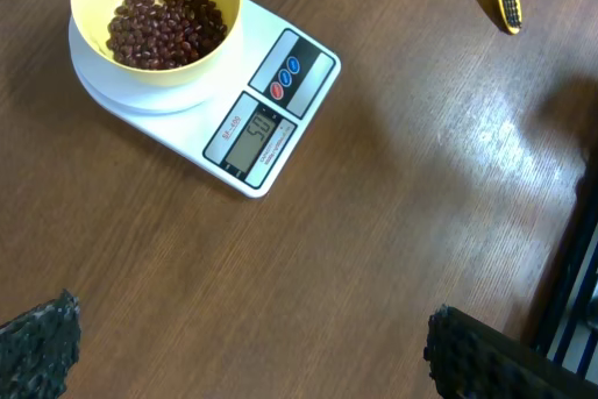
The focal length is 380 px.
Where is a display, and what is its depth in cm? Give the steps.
Position in the image: (261, 127)
Endpoints: (235, 165), (266, 118)
Apparent span = sqrt((266 - 235)^2 + (165 - 118)^2) = 56 px
Physical span ≈ 4.9 cm
Distance = focal length * physical span / apparent span = 380 * 4.9 / 56 = 33.3 cm
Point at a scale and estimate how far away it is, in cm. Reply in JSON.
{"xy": [229, 119], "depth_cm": 31.7}
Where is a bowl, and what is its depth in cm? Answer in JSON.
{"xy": [100, 4], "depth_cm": 28.7}
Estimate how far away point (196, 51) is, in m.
0.293
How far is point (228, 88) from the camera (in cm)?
32.1
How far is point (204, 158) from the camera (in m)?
0.309
